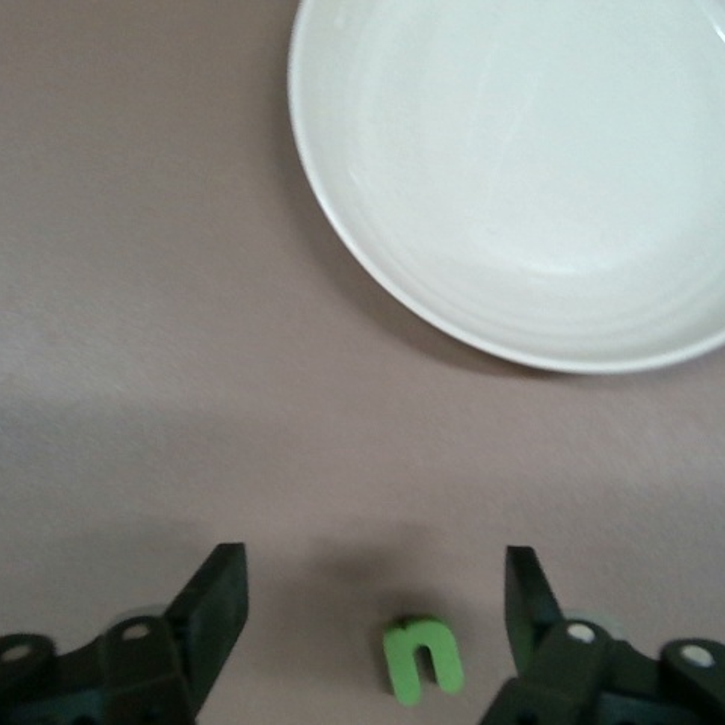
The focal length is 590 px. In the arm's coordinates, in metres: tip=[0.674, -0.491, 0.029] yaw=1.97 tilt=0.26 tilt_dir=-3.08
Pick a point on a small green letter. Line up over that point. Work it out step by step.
Small green letter: pixel (428, 633)
Going straight down, the gripper lands at: (372, 568)
Error right in the picture ≈ 0.018 m
Error up in the picture ≈ -0.019 m
Picture right, in the arm's axes = (cos(yaw), sin(yaw)) = (cos(1.97), sin(1.97)) = (-0.389, 0.921)
Picture up, in the arm's axes = (-sin(yaw), cos(yaw)) = (-0.921, -0.389)
Move = error right · picture right + error up · picture up = 0.018 · (-0.389, 0.921) + (-0.019) · (-0.921, -0.389) = (0.010, 0.024) m
Goal = tip + move = (0.674, -0.491) + (0.010, 0.024) = (0.684, -0.467) m
Length of the move = √(0.010² + 0.024²) = 0.026 m
Lined up before moving (within 0.02 m)? 0.026 ≥ 0.02, so no
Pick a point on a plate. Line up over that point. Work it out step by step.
Plate: pixel (592, 188)
Going straight down, the gripper lands at: (372, 568)
Error right in the picture ≈ 0.084 m
Error up in the picture ≈ 0.136 m
Picture right, in the arm's axes = (cos(yaw), sin(yaw)) = (cos(1.97), sin(1.97)) = (-0.389, 0.921)
Picture up, in the arm's axes = (-sin(yaw), cos(yaw)) = (-0.921, -0.389)
Move = error right · picture right + error up · picture up = 0.084 · (-0.389, 0.921) + 0.136 · (-0.921, -0.389) = (-0.158, 0.024) m
Goal = tip + move = (0.674, -0.491) + (-0.158, 0.024) = (0.516, -0.467) m
Length of the move = √((-0.158)² + 0.024²) = 0.160 m
Lined up before moving (within 0.02 m)? 0.160 ≥ 0.02, so no
